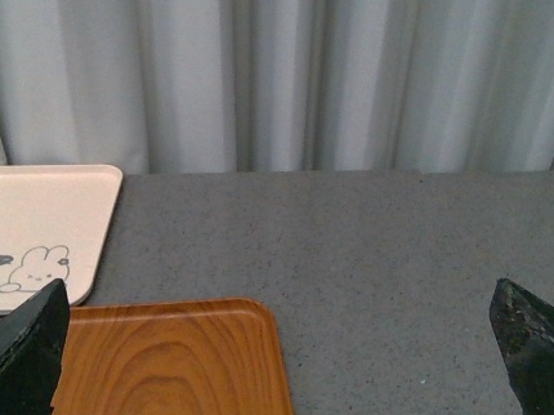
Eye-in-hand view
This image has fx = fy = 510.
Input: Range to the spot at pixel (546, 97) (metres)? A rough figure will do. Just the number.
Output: 0.70
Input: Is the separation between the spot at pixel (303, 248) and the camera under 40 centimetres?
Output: No.
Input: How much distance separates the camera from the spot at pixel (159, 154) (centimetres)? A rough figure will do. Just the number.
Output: 71
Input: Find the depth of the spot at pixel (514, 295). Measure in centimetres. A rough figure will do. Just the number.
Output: 10
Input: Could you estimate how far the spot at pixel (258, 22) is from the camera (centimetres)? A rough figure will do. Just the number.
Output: 64
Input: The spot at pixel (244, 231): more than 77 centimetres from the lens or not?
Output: No.
